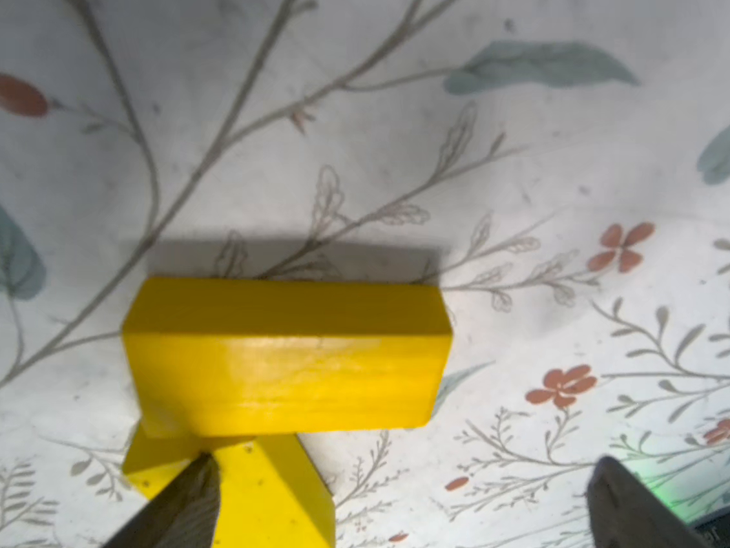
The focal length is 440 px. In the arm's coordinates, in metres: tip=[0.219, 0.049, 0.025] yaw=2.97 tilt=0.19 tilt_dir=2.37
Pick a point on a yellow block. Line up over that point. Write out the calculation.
Yellow block: pixel (249, 357)
Spot straight below the gripper: (398, 388)
Error right in the picture ≈ -0.030 m
Error up in the picture ≈ 0.031 m
Picture right, in the arm's axes = (cos(yaw), sin(yaw)) = (cos(2.97), sin(2.97)) = (-0.985, 0.171)
Picture up, in the arm's axes = (-sin(yaw), cos(yaw)) = (-0.171, -0.985)
Move = error right × picture right + error up × picture up = -0.030 × (-0.985, 0.171) + 0.031 × (-0.171, -0.985) = (0.024, -0.036) m
New position = tip + move = (0.219, 0.049) + (0.024, -0.036) = (0.243, 0.013) m
Length of the move = √(0.024² + (-0.036)²) = 0.043 m
Already lined up (within 0.02 m)? 0.043 ≥ 0.02, so no
